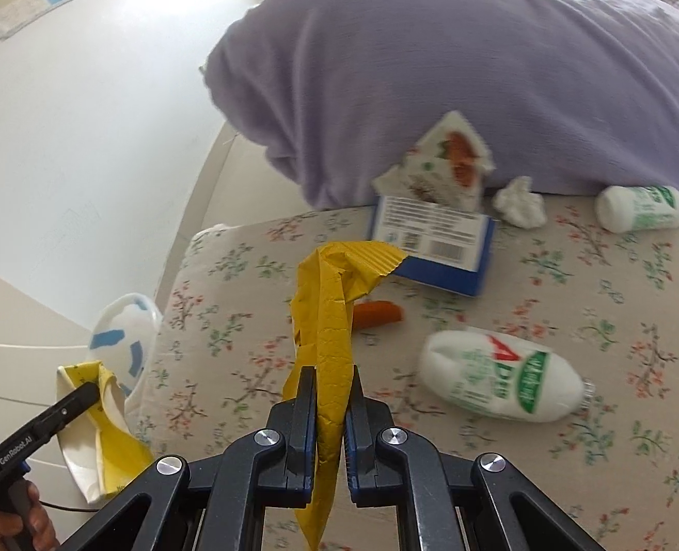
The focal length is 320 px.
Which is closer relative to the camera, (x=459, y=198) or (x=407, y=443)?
(x=407, y=443)

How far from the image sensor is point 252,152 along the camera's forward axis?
1.09m

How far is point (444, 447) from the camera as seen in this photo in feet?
0.58

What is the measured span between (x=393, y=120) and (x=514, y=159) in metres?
0.10

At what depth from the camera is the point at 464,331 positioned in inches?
7.42

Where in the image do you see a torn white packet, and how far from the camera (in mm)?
[440,169], 226 mm

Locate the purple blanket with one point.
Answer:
(482,61)

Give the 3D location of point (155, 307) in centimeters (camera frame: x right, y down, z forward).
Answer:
(-25.1, 4.1, 38.1)

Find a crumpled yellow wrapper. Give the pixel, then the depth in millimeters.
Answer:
(327, 323), 99 millimeters

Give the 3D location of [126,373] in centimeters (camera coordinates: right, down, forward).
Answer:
(-37.3, 16.7, 44.7)

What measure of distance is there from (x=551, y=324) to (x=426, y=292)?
100mm

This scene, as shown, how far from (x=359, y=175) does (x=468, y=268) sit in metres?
0.13

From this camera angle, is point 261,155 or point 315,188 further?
point 261,155

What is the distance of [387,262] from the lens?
0.12 m

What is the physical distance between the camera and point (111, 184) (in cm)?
64.6

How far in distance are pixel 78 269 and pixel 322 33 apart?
26.95 inches

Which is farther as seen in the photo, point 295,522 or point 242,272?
point 242,272

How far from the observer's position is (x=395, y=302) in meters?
0.24

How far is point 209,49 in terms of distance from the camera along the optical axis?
108.4 cm

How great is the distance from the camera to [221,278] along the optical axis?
323 mm
